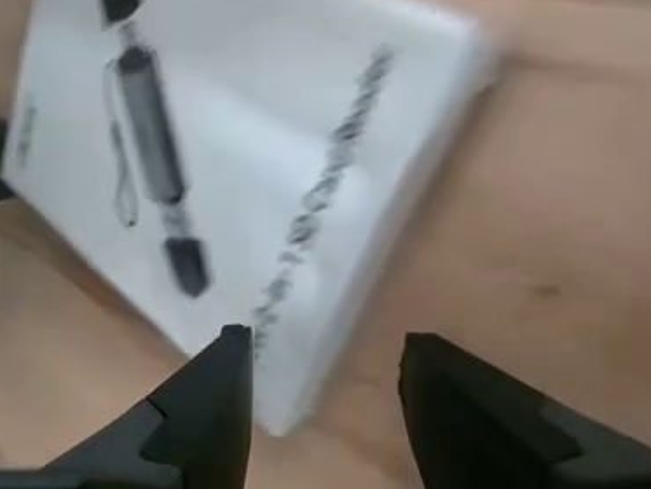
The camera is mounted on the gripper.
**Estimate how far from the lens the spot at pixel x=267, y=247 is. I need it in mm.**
It's 119 mm away.

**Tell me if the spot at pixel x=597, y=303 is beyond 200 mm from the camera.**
No.

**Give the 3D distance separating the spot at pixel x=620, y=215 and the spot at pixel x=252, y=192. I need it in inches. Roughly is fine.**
Looks like 3 in.

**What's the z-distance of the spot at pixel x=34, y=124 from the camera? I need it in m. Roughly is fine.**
Depth: 0.16 m.

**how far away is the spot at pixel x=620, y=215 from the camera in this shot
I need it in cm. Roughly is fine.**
Roughly 9 cm from the viewpoint.

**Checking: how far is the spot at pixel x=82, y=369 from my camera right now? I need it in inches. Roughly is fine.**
Roughly 7 in from the viewpoint.

